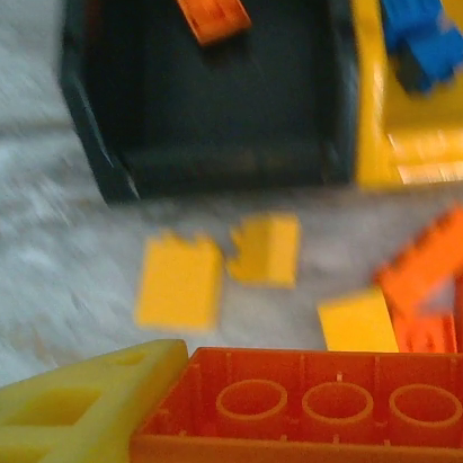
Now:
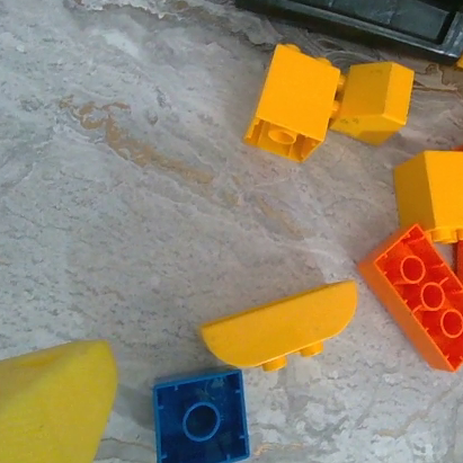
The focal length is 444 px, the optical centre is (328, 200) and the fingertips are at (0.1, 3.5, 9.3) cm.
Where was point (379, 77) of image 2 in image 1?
[261, 235]
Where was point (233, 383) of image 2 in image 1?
out of view
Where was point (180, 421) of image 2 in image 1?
out of view
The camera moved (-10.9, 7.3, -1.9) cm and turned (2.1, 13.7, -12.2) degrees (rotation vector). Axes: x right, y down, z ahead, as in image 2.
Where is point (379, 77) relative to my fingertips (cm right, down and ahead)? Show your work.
In image 1: (261, 235)
Lens distortion: small
Corrected for the turn = (261, 235) rotated by (-2.1, -13.7, 12.2) degrees = (138, 226)
Disparity in x = 138 - 379 = -241 px
Pixels from centre = 138 - 328 = -190 px
Depth = (focal length * move right - pixels from centre * move ahead) / disparity = (444 * (-10.9) - (-190) * (-1.9)) / (-241) = (-4839.6 - 361) / (-241) = -5200.6 / (-241) = 21.6 cm
Right of the camera = (x - centre x) * depth / focal length = (379 - 328) * 21.6 / 444 = 2.5 cm
Down from the camera = (y - centre y) * depth / focal length = (77 - 200) * 21.6 / 444 = -6.0 cm
Offset = (right, down, depth) - fingertips = (2.5, -6.0, 21.6) - (0.1, 3.5, 9.3) = (2.4, -9.5, 12.3) cm
Between the fingers? no
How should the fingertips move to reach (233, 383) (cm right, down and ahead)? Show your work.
In image 1: out of view, so can't triangulate
Depth by eye ≈ 17.1 cm
Right of the camera = (x - centre x) * depth / focal length = (233 - 328) * 17.1 / 444 = -3.7 cm
Down from the camera = (y - centre y) * depth / focal length = (383 - 200) * 17.1 / 444 = 7.0 cm
Offset = (right, down, depth) - fingertips = (-3.7, 7.0, 17.1) - (0.1, 3.5, 9.3) = (-3.8, 3.5, 7.8) cm
Between the fingers? no
